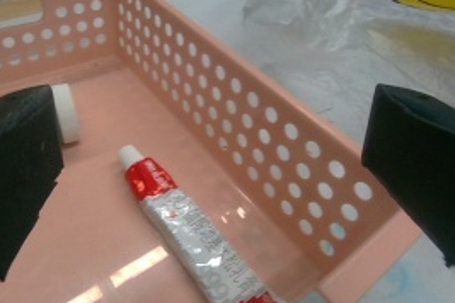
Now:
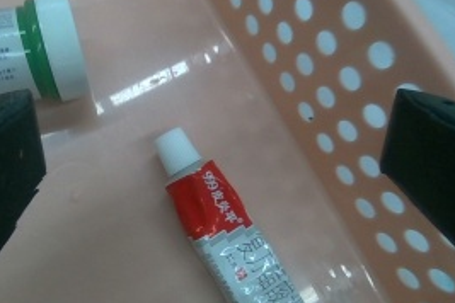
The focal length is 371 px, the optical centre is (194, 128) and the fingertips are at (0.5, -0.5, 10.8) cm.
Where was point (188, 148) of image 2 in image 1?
[136, 154]
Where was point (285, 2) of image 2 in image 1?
[200, 87]
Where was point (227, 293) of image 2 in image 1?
[163, 228]
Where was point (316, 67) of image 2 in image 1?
[219, 114]
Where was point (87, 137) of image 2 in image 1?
[79, 164]
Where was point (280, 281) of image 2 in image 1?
[199, 218]
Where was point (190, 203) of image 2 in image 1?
[137, 180]
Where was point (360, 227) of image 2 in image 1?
[251, 185]
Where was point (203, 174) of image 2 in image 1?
[145, 162]
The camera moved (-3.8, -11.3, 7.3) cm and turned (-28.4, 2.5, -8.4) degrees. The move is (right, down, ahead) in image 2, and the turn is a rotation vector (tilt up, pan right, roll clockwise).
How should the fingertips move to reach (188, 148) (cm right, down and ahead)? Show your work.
In image 1: (136, 154)
Lens distortion: small
Without the rotation = (136, 154) rotated by (28.4, -2.5, 8.4) degrees = (123, -52)
Shift in y = -52 - 148 = -200 px
Pixels from centre = -52 - 128 = -180 px
Depth = (focal length × move down - pixels from centre × move ahead) / shift = (371 × (-11.3) - (-180) × 7.3) / (-200) = (-4192.3 - (-1314)) / (-200) = -2878.3 / (-200) = 14.4 cm
Right of the camera = (x - centre x) × depth / focal length = (188 - 194) × 14.4 / 371 = -0.2 cm
Down from the camera = (y - centre y) × depth / focal length = (148 - 128) × 14.4 / 371 = 0.8 cm
From the fingertips = (right, down, depth) - fingertips = (-0.2, 0.8, 14.4) - (0.5, -0.5, 10.8) = (-0.7, 1.3, 3.6) cm
Is that point where the fingertips would close? no
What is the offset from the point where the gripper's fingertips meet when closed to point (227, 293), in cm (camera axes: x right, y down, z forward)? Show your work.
In image 1: (163, 228)
Lens distortion: small
Without the rotation = (163, 228) rotated by (28.4, -2.5, 8.4) degrees = (146, 34)
Shift in y = 34 - 293 = -259 px
Pixels from centre = 34 - 128 = -94 px
Depth = (focal length × move down - pixels from centre × move ahead) / shift = (371 × (-11.3) - (-94) × 7.3) / (-259) = (-4192.3 - (-686.2)) / (-259) = -3506.1 / (-259) = 13.5 cm
Right of the camera = (x - centre x) × depth / focal length = (227 - 194) × 13.5 / 371 = 1.2 cm
Down from the camera = (y - centre y) × depth / focal length = (293 - 128) × 13.5 / 371 = 6.0 cm
From the fingertips = (right, down, depth) - fingertips = (1.2, 6.0, 13.5) - (0.5, -0.5, 10.8) = (0.7, 6.5, 2.7) cm
Is that point where the fingertips would close? no
